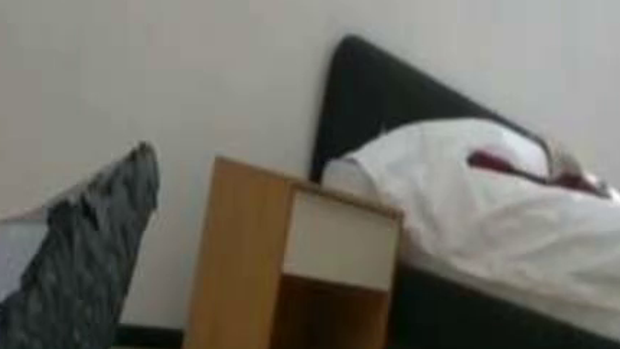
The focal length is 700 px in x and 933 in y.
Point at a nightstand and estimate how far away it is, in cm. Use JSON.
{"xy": [299, 257], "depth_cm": 149.0}
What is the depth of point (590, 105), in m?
3.187
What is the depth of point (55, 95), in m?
1.620
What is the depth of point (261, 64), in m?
2.002
